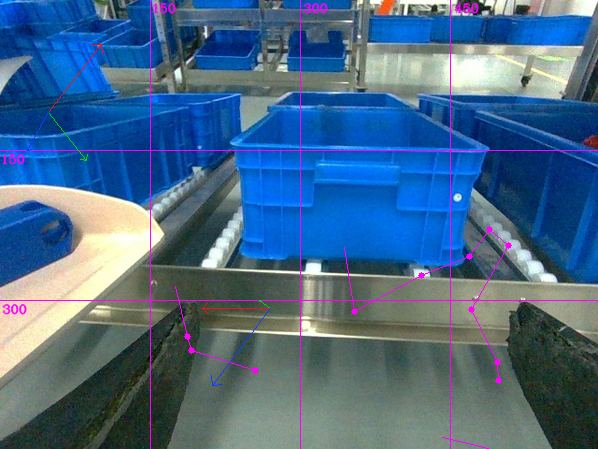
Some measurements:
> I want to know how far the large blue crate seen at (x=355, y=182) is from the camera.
46.5 cm
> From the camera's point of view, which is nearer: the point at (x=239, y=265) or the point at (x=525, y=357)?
The point at (x=525, y=357)
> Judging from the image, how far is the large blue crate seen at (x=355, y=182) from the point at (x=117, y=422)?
42.1 cm
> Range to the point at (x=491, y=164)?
78.9 cm
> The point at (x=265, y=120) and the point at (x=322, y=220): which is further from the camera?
The point at (x=265, y=120)
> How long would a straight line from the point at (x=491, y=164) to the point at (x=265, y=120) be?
47.9 cm
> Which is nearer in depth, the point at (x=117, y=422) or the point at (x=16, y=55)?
The point at (x=117, y=422)
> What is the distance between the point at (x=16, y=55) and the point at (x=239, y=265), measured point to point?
91.8 cm
